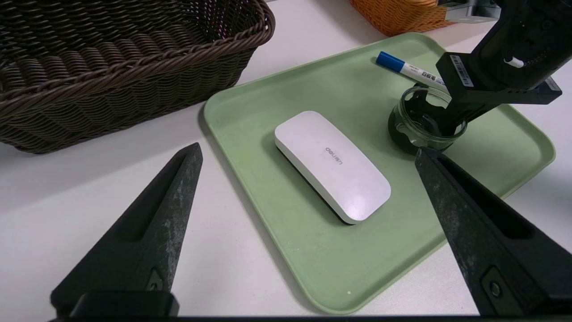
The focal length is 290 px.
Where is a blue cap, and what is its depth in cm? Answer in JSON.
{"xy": [386, 59], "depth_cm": 40.8}
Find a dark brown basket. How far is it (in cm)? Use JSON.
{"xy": [68, 86], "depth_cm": 20.8}
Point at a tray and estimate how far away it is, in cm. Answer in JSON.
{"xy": [346, 260], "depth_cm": 26.6}
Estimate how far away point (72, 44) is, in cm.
34.2
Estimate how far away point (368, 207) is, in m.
0.268
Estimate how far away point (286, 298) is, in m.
0.245
